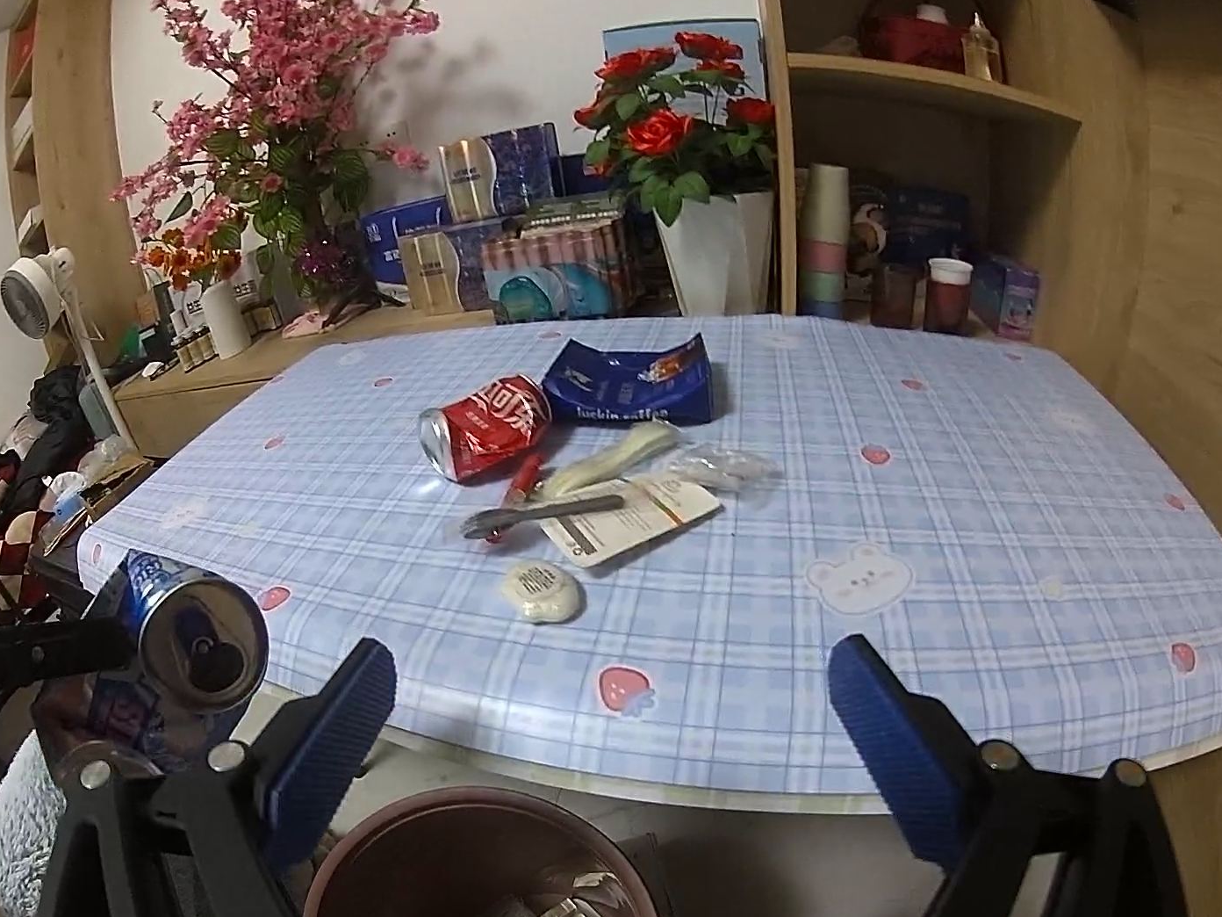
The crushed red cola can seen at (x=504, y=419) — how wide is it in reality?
Around 4.2 in across.

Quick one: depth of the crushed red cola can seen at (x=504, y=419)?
Maybe 17.2 in.

